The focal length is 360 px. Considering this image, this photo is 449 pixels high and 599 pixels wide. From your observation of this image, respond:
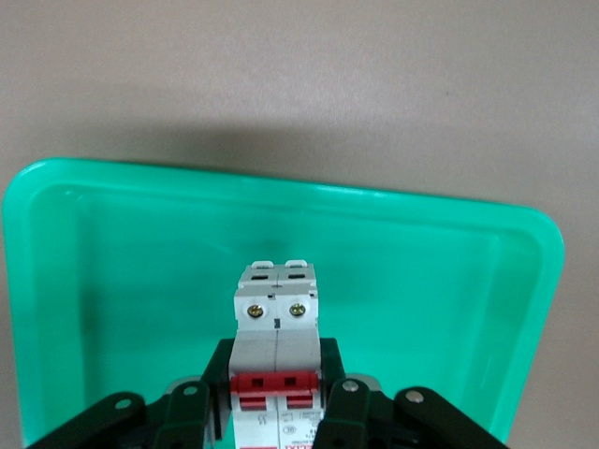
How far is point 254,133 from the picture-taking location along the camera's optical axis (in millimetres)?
221

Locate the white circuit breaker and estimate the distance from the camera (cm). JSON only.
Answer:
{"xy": [277, 360], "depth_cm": 13.7}

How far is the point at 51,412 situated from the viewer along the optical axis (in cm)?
24.0

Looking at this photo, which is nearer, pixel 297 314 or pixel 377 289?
pixel 297 314

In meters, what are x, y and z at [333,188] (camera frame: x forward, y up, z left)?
(0.203, 0.021, -0.018)

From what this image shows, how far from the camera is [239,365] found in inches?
5.31

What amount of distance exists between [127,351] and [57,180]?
128mm

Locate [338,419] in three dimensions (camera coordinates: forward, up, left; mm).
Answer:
(94, -51, -10)

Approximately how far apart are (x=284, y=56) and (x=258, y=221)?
0.100 metres

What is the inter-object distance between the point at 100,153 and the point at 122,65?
0.176ft

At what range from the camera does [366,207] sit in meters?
0.207

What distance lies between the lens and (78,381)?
0.838 feet

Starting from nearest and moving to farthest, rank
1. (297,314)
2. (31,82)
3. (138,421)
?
(138,421) < (297,314) < (31,82)

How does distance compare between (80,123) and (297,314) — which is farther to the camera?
(80,123)

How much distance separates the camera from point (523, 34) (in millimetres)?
215

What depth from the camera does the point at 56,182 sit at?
0.198 m

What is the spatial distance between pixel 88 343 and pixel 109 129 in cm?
14.9

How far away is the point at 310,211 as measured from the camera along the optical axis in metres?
0.233
